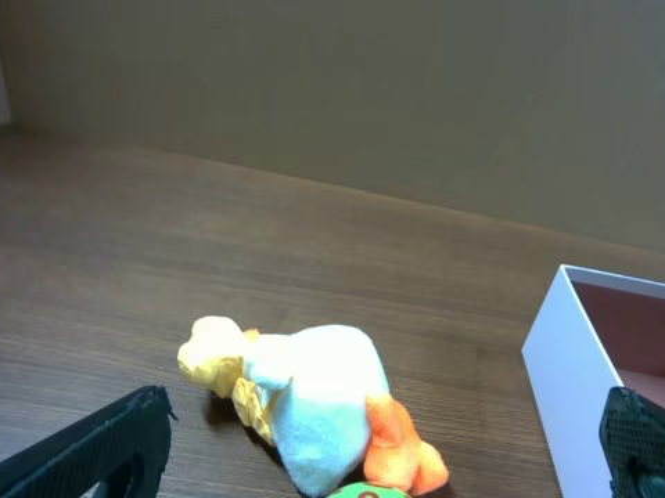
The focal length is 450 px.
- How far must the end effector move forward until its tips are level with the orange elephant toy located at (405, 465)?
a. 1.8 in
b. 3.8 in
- b
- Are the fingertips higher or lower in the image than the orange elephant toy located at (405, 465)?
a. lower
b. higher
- b
